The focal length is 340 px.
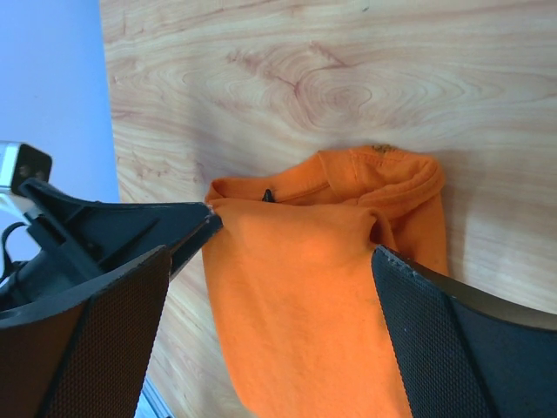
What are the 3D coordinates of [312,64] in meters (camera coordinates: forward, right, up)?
(0.221, 0.025, 0.094)

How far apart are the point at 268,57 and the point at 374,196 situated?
0.473 feet

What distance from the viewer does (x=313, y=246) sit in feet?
0.583

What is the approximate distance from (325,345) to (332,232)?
0.081 m

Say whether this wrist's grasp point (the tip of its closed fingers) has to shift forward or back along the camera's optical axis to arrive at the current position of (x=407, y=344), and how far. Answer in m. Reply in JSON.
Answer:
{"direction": "back", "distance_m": 0.038}

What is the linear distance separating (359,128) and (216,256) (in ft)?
0.541

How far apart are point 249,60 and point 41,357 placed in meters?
0.250

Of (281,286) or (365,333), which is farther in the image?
(281,286)

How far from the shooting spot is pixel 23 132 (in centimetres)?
51.9

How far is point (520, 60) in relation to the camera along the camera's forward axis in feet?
0.457

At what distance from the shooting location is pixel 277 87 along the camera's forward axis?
0.820 ft

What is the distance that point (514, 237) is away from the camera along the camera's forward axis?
0.502 feet

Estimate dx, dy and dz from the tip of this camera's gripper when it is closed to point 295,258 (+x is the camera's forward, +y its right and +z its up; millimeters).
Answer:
(46, 13, -9)

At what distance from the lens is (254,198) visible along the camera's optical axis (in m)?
0.281

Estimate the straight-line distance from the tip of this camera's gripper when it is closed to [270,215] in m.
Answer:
0.070

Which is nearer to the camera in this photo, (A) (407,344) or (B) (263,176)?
(A) (407,344)

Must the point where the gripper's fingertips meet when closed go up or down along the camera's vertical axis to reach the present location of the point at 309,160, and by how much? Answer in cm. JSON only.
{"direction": "up", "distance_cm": 5.2}

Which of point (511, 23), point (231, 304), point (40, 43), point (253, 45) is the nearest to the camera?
point (511, 23)

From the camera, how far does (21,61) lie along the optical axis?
1.621ft

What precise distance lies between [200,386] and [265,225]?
36.7cm

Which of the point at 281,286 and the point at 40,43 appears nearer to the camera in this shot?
the point at 281,286

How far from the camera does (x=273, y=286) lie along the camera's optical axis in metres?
0.239

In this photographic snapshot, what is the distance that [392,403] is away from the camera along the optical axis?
6.80 inches

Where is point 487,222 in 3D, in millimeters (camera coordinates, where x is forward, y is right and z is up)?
(161, 103, -7)

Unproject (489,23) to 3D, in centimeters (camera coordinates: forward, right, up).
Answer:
(14.5, 9.4, 8.0)

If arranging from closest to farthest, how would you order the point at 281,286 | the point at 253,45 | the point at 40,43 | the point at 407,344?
the point at 407,344, the point at 281,286, the point at 253,45, the point at 40,43

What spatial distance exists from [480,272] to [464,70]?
0.098 m
